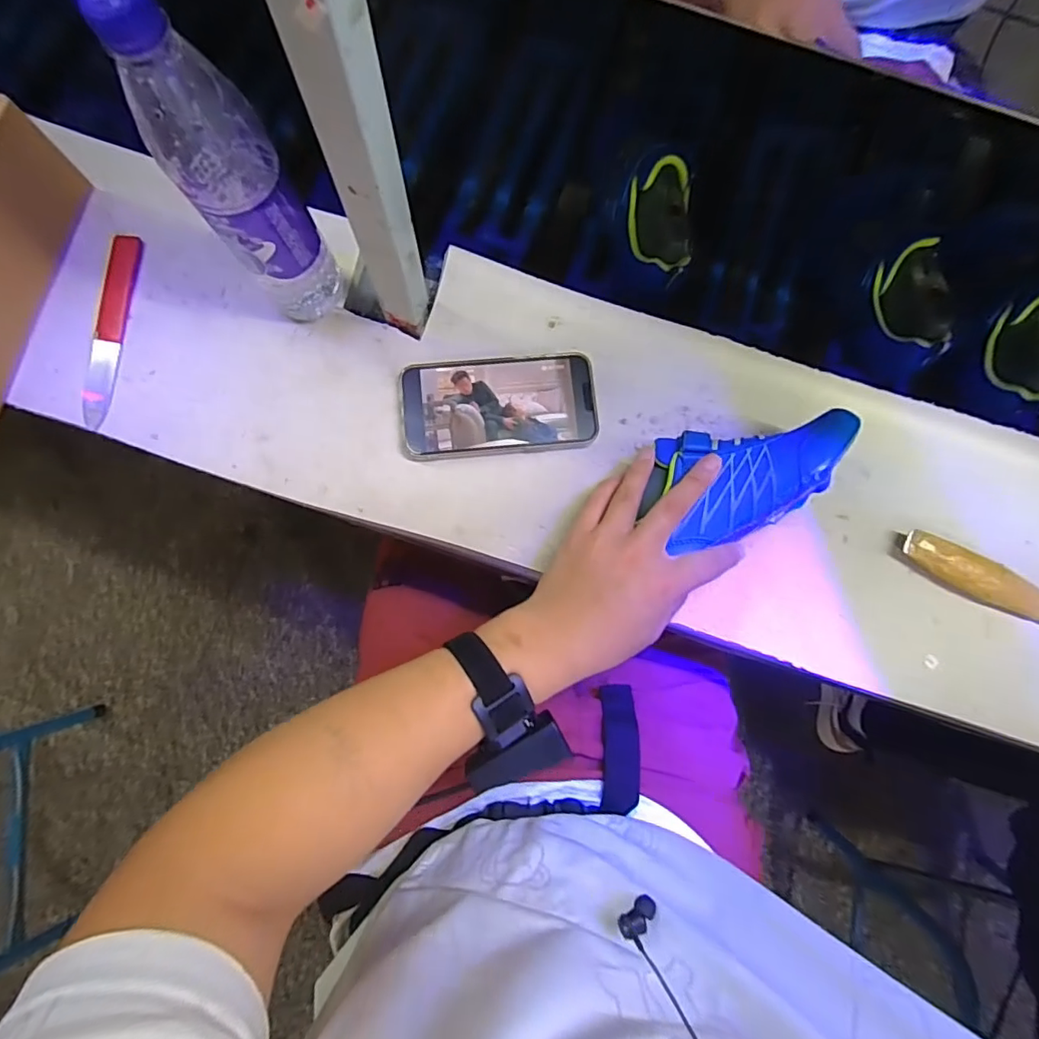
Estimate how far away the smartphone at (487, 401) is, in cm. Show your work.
Opposite edges: (400, 414), (595, 398)
Real size across the view ≈ 16.6 cm
Size in pixels = √((595 - 400)² + (414 - 398)²) = 196 px
Focal length ≈ 530 px
Depth = focal length × real size / size in pixels = 530 × 16.6 / 196 = 44.9 cm
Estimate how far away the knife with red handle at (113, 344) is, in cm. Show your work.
Opposite edges: (130, 235), (88, 429)
Real size across the view ≈ 16.6 cm
Size in pixels = √((130 - 88)² + (429 - 235)²) = 198 px
Depth = focal length × real size / size in pixels = 530 × 16.6 / 198 = 44.4 cm
